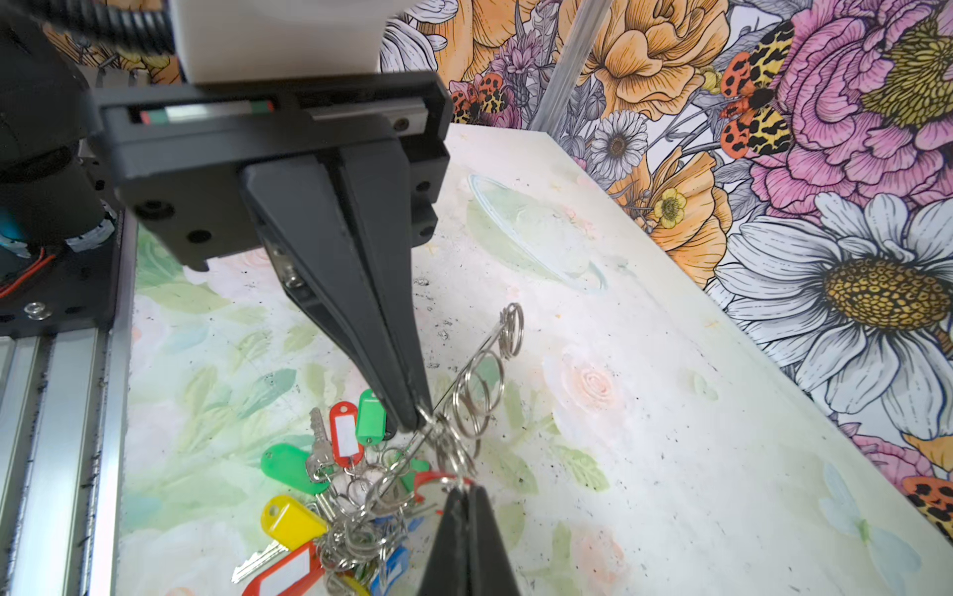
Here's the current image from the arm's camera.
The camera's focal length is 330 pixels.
How much does the yellow plastic tag at 293,524 measure along its longest side (inches)? Leave out the unit. -> 1.5
Along the viewing direction, how far away is the yellow plastic tag at 293,524 (inches)? Leave out the unit. -> 8.2
Work out how far the red tag at 349,450 is from the green plastic tag at 283,460. In inches, please. Leave out the unit. -> 1.7
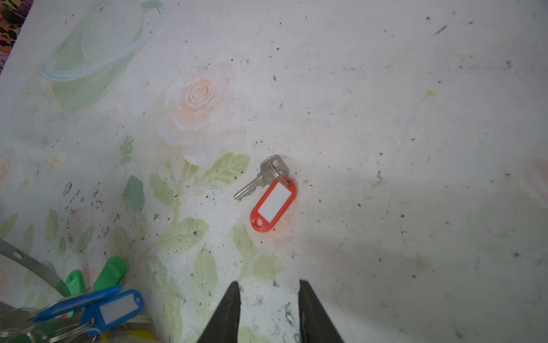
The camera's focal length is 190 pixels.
How much does the red-tagged key at 278,197 measure along its longest side (inches)? Leave out the unit. -> 1.9
Along the viewing direction, how far away is the silver key at 265,177 (inches)? Leave out the unit. -> 6.7
Work out how far the red-tagged key at 278,197 is from the silver key at 265,177. In inches, please. Leave out the unit. -> 0.8
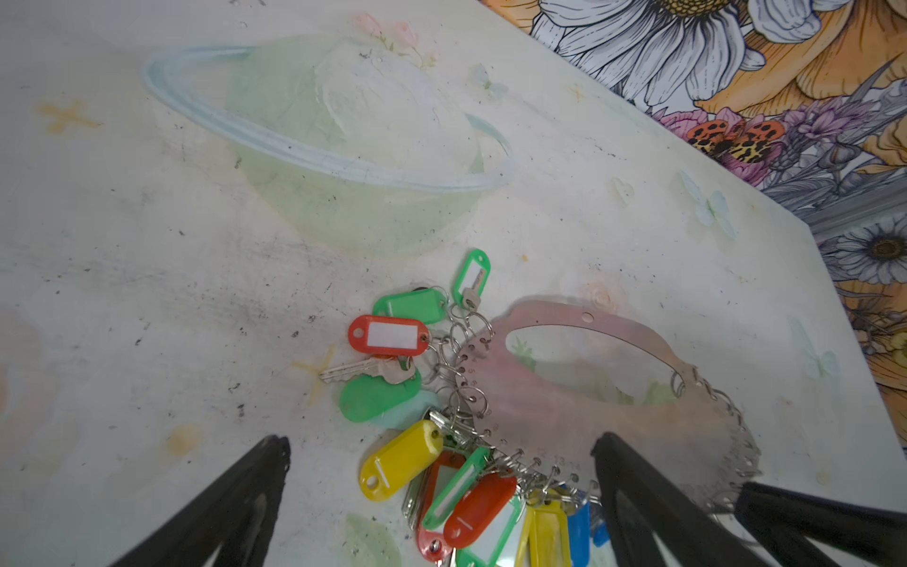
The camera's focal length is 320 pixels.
Along the viewing direction, how far away is the yellow tag at 407,455 (inches)? Leave out the unit. -> 6.7
Work out how far the yellow tag at 407,455 is from the red-tagged key at 379,335. In inches, please. Leave out the unit. -> 2.5
